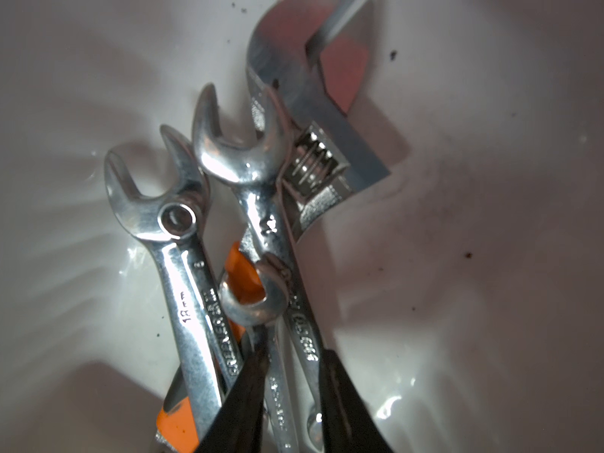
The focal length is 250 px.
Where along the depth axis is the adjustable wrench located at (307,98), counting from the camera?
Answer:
About 0.077 m from the camera.
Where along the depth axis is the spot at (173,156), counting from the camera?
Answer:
About 0.083 m from the camera.
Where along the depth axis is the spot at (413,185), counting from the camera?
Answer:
About 0.093 m from the camera.
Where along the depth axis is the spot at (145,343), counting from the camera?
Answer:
About 0.119 m from the camera.
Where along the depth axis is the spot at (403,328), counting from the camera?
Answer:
About 0.109 m from the camera.
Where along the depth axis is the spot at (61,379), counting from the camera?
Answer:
About 0.112 m from the camera.
